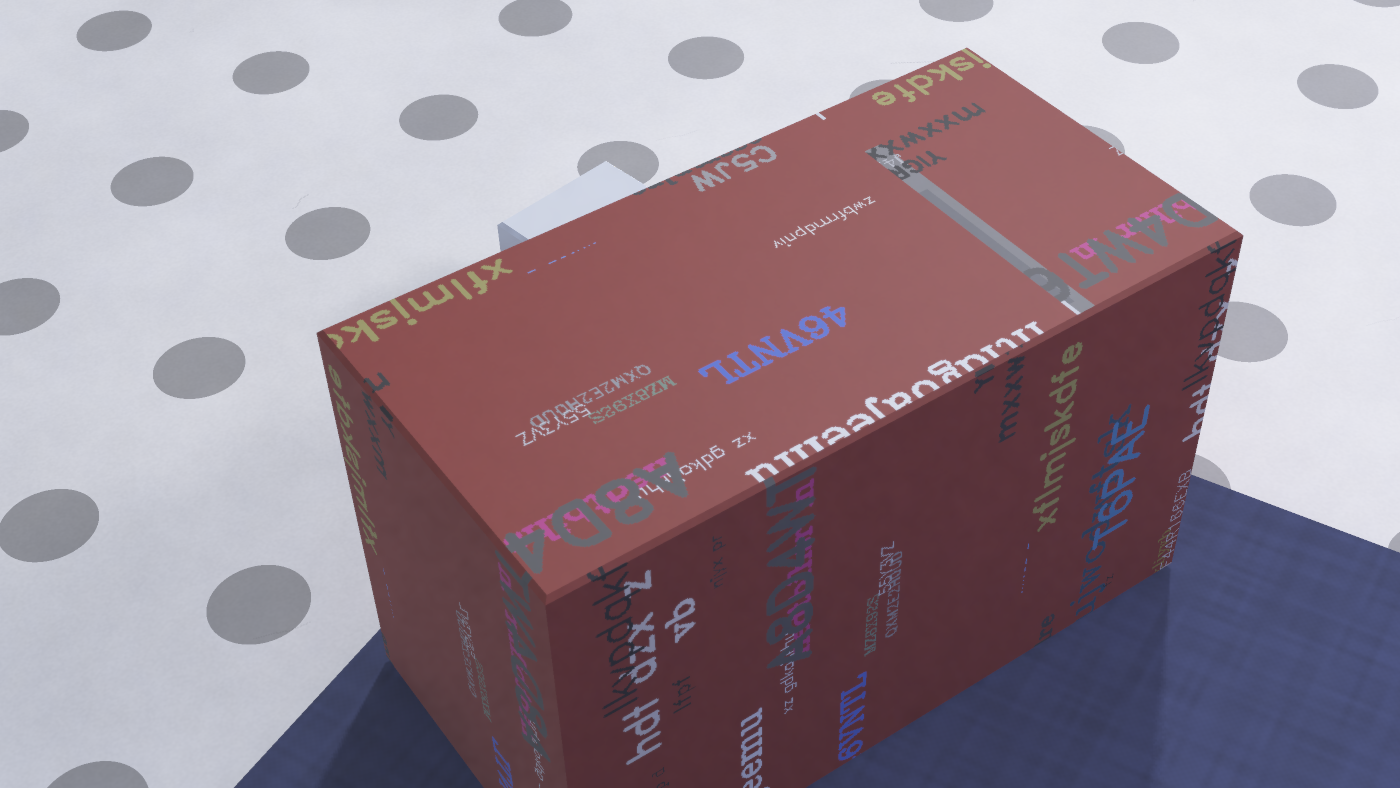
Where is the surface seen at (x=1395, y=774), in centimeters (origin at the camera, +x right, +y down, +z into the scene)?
(11.5, 6.3, 31.5)

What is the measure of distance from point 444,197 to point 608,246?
5.91 inches

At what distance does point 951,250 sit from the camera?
0.964ft

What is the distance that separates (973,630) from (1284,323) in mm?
125

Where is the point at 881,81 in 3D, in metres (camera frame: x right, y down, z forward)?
(0.045, -0.077, 0.468)

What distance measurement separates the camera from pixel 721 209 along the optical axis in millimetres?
303

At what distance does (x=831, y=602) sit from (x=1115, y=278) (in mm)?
65

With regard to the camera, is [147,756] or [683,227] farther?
[147,756]

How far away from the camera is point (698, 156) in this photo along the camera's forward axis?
44.7 centimetres

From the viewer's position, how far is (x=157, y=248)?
0.427 metres

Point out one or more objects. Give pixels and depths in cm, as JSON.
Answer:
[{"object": "box", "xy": [782, 439], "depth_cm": 26.5}]

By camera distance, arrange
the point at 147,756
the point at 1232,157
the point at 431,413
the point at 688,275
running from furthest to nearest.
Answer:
the point at 1232,157, the point at 147,756, the point at 688,275, the point at 431,413

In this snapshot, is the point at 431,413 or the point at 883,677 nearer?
the point at 431,413

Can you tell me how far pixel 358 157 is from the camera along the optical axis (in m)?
0.450

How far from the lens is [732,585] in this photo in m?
0.268

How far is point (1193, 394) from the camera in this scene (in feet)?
1.038

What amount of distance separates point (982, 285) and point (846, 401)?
0.033 metres

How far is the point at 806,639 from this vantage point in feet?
0.945
